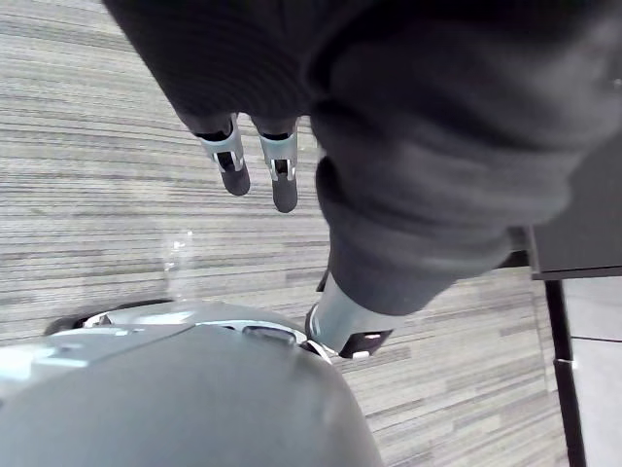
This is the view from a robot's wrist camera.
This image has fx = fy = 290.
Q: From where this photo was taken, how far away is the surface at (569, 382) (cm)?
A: 94.4 cm.
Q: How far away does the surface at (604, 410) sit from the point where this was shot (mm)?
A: 864 mm.
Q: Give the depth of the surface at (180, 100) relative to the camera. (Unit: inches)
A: 2.9 in.
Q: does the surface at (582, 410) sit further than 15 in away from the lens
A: Yes.
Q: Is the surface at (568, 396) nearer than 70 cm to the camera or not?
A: No.
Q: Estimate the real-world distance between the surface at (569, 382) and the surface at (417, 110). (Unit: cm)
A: 128.1 cm.
